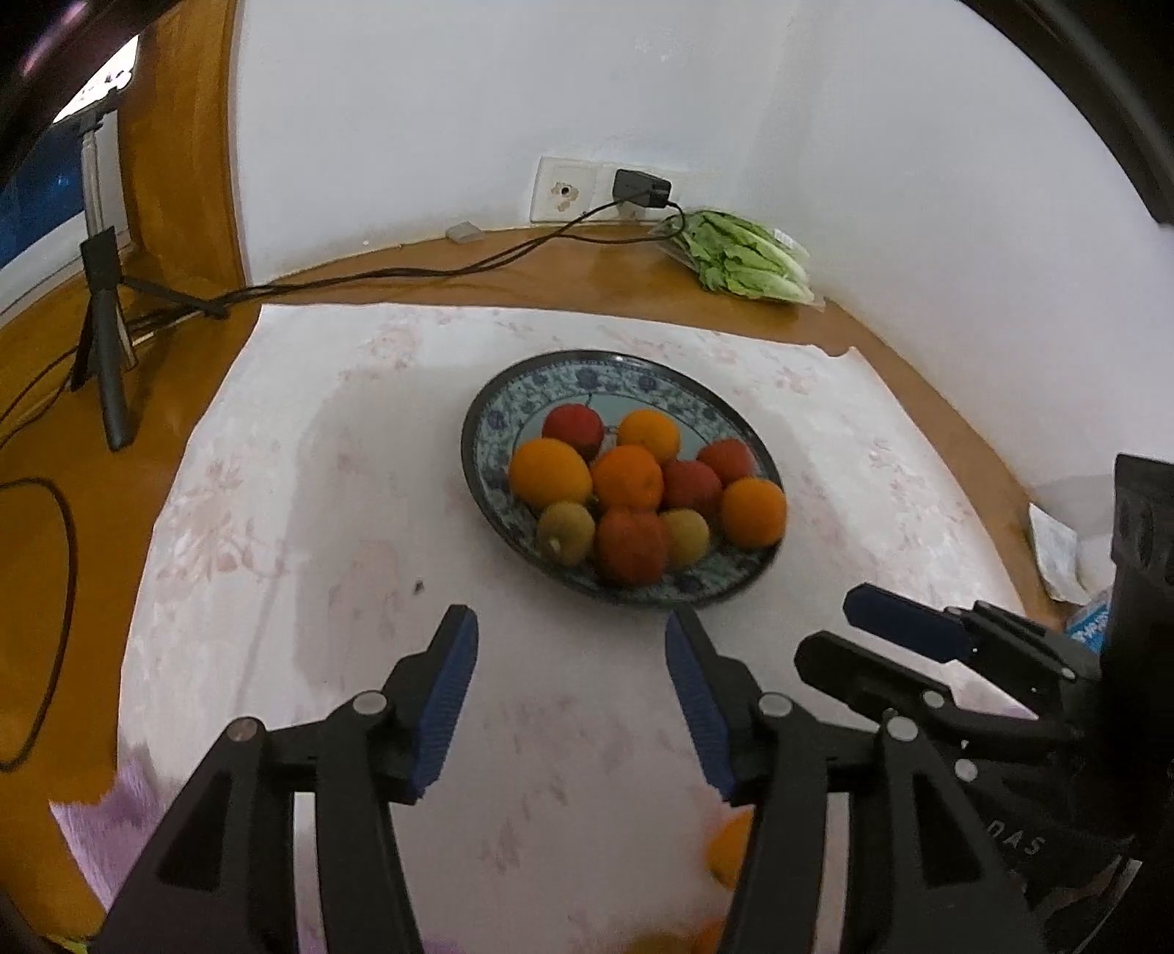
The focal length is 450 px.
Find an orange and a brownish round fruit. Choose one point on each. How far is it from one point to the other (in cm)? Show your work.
Orange: pixel (548, 472), depth ≈ 19.0 cm
Brownish round fruit: pixel (629, 538), depth ≈ 17.3 cm
Gap across the image ≈ 4.2 cm
Depth gap = 19.0 - 17.3 = 1.7 cm
Distance = sqrt(gap across the image^2 + depth gap^2) = sqrt(4.2^2 + 1.7^2) = 4.5 cm
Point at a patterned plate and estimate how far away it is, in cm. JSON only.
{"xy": [507, 415], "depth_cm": 23.8}
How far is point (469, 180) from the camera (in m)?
0.384
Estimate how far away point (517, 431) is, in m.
0.238
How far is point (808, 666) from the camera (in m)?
0.120
